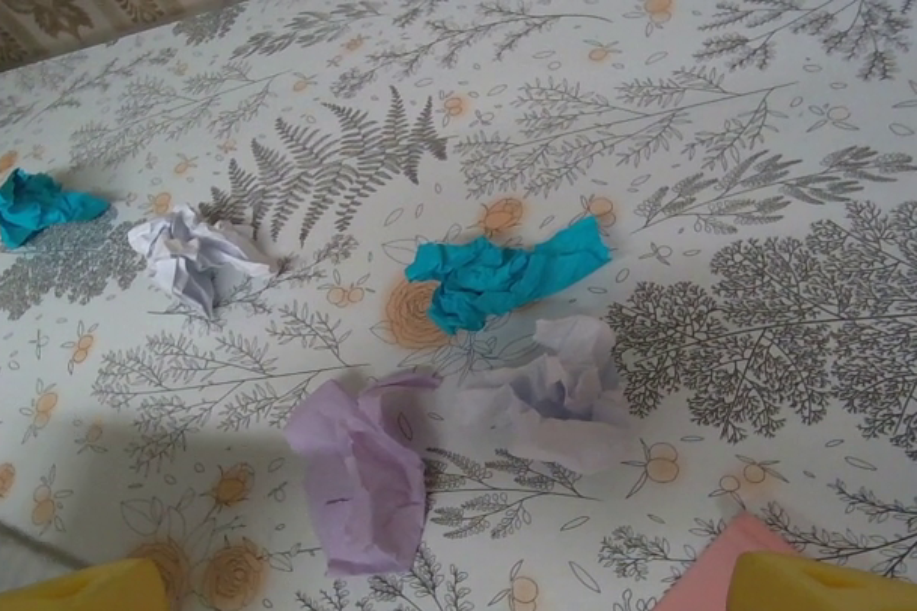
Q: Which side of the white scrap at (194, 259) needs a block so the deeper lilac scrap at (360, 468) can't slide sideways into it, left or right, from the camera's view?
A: right
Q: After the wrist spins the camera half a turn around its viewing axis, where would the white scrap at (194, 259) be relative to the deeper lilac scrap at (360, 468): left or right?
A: right
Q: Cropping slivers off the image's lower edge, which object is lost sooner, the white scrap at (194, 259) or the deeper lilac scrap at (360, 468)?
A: the deeper lilac scrap
